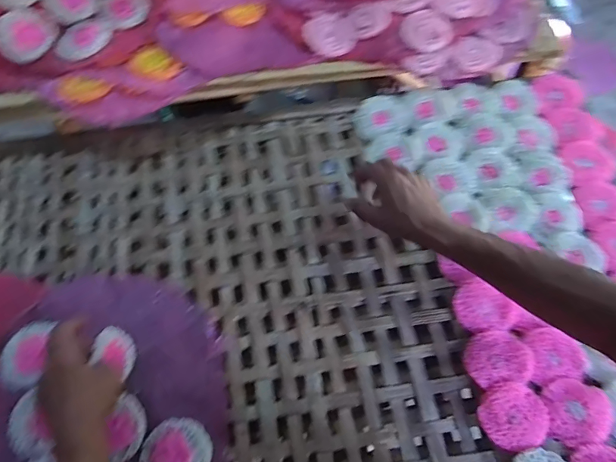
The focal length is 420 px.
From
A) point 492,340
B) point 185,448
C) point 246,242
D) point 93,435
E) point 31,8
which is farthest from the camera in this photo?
point 31,8

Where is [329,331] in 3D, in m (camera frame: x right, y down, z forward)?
(0.029, 0.136, 0.566)

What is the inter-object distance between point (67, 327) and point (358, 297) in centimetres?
35.6

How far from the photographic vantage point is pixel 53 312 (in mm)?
562

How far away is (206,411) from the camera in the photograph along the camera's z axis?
521mm

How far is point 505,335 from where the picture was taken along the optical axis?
21.54 inches

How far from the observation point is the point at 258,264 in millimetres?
603

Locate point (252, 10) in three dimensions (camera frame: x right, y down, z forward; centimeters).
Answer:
(-9.1, -35.7, 70.1)

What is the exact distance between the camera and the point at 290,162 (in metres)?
0.68

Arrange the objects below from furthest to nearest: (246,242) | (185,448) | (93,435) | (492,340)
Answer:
(246,242), (492,340), (185,448), (93,435)

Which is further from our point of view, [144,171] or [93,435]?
[144,171]

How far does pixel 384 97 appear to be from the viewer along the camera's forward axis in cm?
70.2

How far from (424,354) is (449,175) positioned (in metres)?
0.26

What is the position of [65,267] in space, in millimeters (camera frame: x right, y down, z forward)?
(-350, 53, 599)

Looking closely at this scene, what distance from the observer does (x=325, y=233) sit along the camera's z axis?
627mm

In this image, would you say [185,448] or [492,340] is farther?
[492,340]

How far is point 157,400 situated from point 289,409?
16.8 centimetres

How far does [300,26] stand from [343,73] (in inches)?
4.41

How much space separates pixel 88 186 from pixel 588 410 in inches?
29.56

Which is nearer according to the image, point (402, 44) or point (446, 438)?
point (446, 438)

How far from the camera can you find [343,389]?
20.90 inches

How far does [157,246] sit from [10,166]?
291mm

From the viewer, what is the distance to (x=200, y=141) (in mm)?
692
